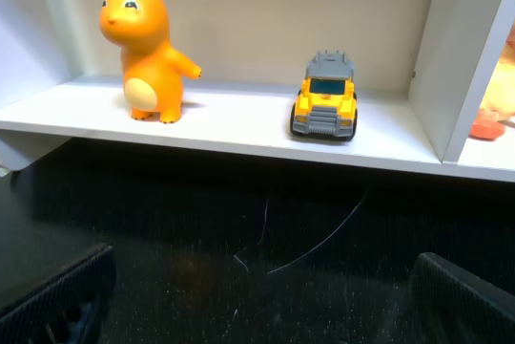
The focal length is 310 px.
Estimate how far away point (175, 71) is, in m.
0.331
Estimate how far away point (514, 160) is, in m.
0.268
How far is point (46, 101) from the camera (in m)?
0.430
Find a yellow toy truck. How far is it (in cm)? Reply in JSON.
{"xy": [325, 113], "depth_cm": 28.0}
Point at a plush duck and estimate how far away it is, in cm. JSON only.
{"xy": [505, 100], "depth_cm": 29.9}
